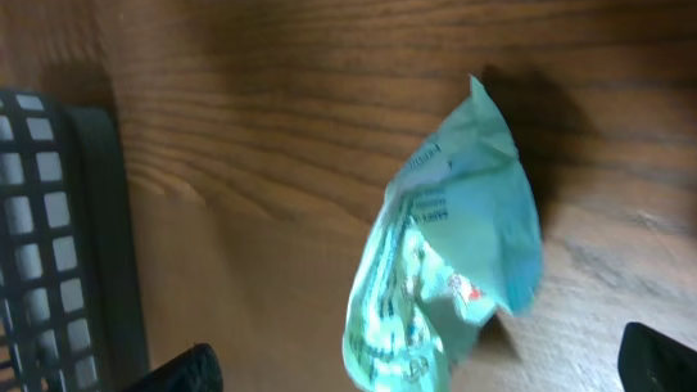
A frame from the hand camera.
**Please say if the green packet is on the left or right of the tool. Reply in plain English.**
Going by the photo, right.

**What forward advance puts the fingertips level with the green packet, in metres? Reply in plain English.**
0.021 m in the pointing direction.

